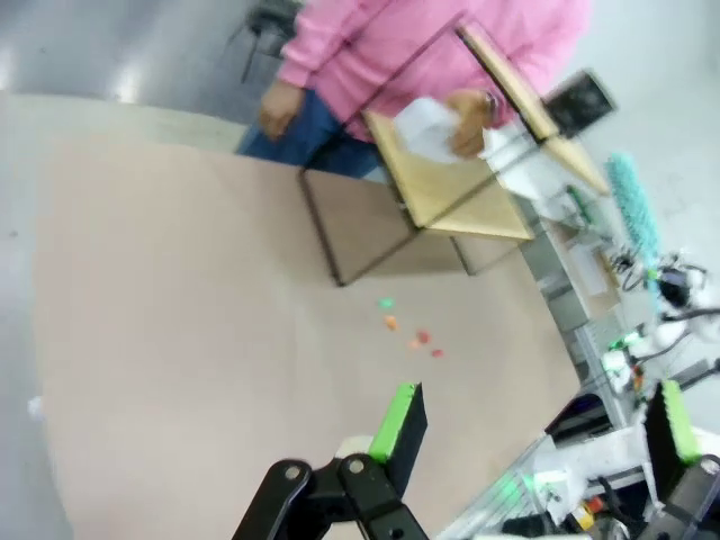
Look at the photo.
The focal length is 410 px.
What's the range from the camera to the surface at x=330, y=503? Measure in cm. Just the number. 9.6
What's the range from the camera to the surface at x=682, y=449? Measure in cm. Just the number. 8.6
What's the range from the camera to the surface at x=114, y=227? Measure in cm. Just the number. 42.9
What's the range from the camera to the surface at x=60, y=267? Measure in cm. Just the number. 34.6
